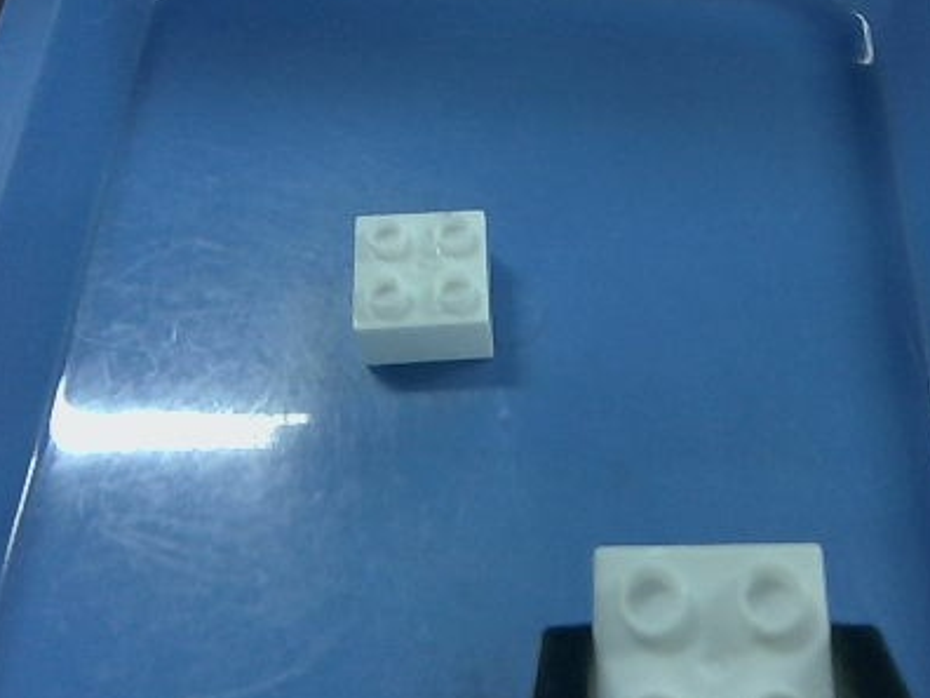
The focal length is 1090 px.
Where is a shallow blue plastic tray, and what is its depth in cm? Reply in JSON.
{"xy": [210, 569], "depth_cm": 24.3}
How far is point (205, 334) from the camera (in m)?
0.272
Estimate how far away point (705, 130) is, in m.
0.316
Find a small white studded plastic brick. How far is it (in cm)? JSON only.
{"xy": [710, 635], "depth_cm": 14.8}
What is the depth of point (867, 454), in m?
0.269
